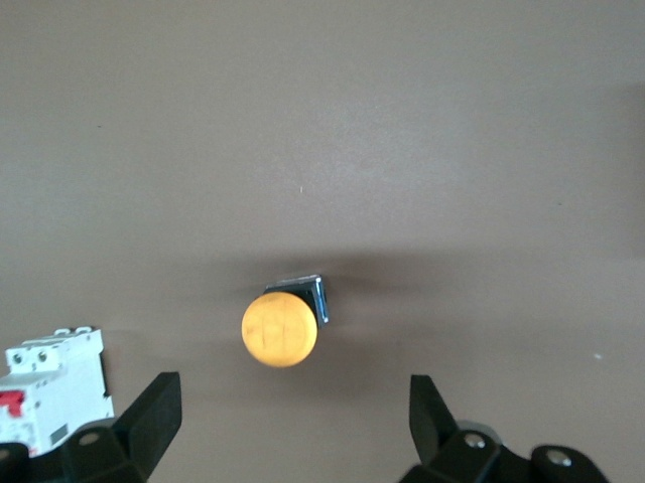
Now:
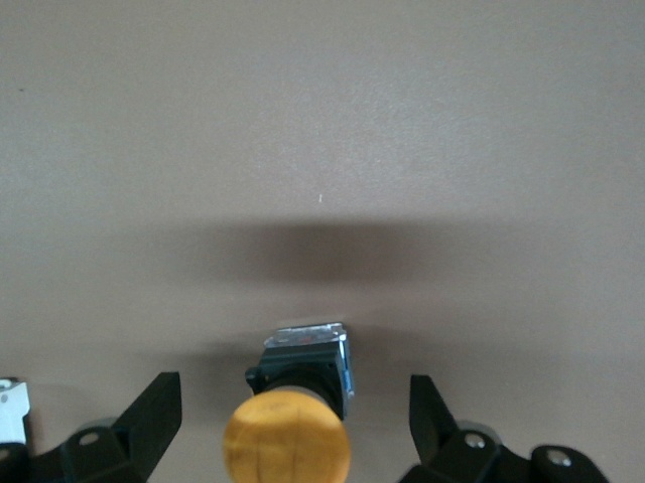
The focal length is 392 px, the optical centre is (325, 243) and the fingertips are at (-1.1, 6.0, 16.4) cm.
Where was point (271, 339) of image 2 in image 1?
[271, 285]
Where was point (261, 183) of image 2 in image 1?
[261, 181]
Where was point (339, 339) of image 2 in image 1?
[315, 280]
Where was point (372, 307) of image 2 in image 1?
[339, 262]
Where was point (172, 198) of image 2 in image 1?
[201, 195]
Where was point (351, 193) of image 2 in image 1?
[321, 185]
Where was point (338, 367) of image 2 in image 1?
[313, 294]
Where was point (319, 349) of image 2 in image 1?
[302, 284]
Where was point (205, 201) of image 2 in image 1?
[223, 195]
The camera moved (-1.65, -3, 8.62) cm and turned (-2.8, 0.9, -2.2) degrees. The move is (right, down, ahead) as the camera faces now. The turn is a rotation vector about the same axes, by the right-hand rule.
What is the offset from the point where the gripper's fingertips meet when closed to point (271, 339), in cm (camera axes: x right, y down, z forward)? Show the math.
In image 1: (271, 285)
Lens distortion: small
With the camera's turn undone = (271, 285) rotated by (2.8, -0.9, 2.2) degrees = (264, 264)
Shift in y = 264 − 339 = -75 px
Pixels from centre = 264 − 243 = 21 px
Depth = (focal length × move down − pixels from centre × move ahead) ÷ shift = (392 × (-3) − 21 × 8.62) ÷ (-75) = (-1176 − 181.02) ÷ (-75) = -1357.02 ÷ (-75) = 18.1 cm
Right of the camera = (x − centre x) × depth ÷ focal length = (271 − 325) × 18.1 ÷ 392 = -2.5 cm
Down from the camera = (y − centre y) × depth ÷ focal length = (339 − 243) × 18.1 ÷ 392 = 4.4 cm
Offset = (right, down, depth) − fingertips = (-2.5, 4.4, 18.1) − (-1.1, 6.0, 16.4) = (-1.4, -1.6, 1.7) cm
Between the fingers? no
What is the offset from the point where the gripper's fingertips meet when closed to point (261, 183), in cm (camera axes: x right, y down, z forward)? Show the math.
In image 1: (261, 181)
Lens distortion: small
With the camera's turn undone = (261, 181) rotated by (2.8, -0.9, 2.2) degrees = (257, 158)
Shift in y = 158 − 183 = -25 px
Pixels from centre = 158 − 243 = -85 px
Depth = (focal length × move down − pixels from centre × move ahead) ÷ shift = (392 × (-3) − (-85) × 8.62) ÷ (-25) = (-1176 − (-732.7)) ÷ (-25) = -443.3 ÷ (-25) = 17.7 cm
Right of the camera = (x − centre x) × depth ÷ focal length = (261 − 325) × 17.7 ÷ 392 = -2.9 cm
Down from the camera = (y − centre y) × depth ÷ focal length = (183 − 243) × 17.7 ÷ 392 = -2.7 cm
Offset = (right, down, depth) − fingertips = (-2.9, -2.7, 17.7) − (-1.1, 6.0, 16.4) = (-1.8, -8.7, 1.3) cm
Between the fingers? no
